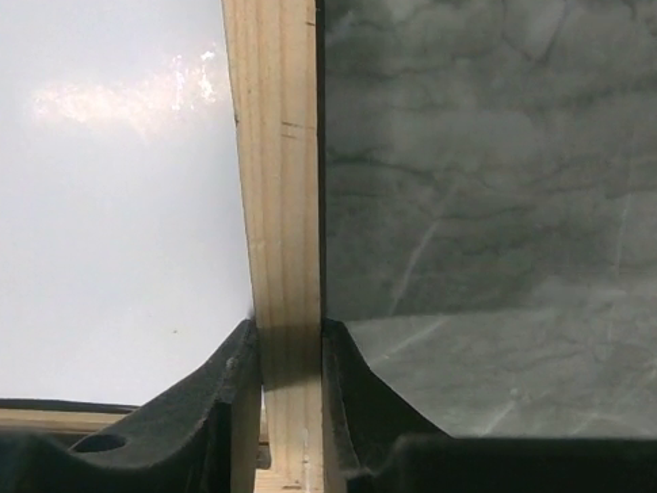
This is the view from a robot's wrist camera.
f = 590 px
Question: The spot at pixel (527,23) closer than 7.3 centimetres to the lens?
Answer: no

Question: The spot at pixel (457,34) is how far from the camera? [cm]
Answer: The depth is 11.4 centimetres.

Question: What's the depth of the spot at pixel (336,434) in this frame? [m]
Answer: Maybe 0.079 metres.

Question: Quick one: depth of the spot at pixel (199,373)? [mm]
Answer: 103 millimetres from the camera.

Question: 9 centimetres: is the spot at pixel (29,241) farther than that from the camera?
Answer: yes

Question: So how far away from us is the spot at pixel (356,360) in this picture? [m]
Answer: Approximately 0.111 metres.

